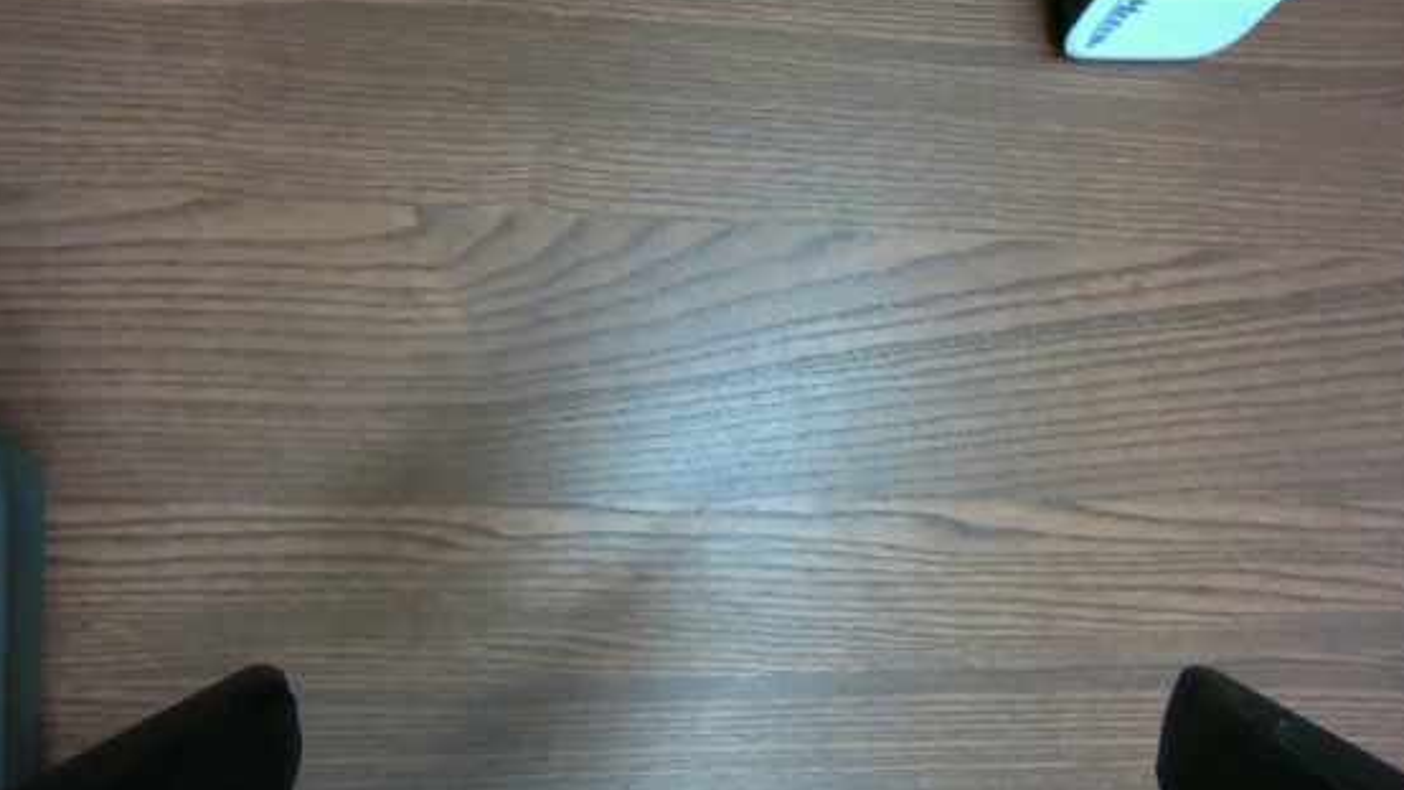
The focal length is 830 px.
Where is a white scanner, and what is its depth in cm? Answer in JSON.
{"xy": [1153, 11], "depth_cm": 35.5}
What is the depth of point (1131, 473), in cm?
37.4
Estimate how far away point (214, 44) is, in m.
0.331
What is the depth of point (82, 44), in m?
0.323
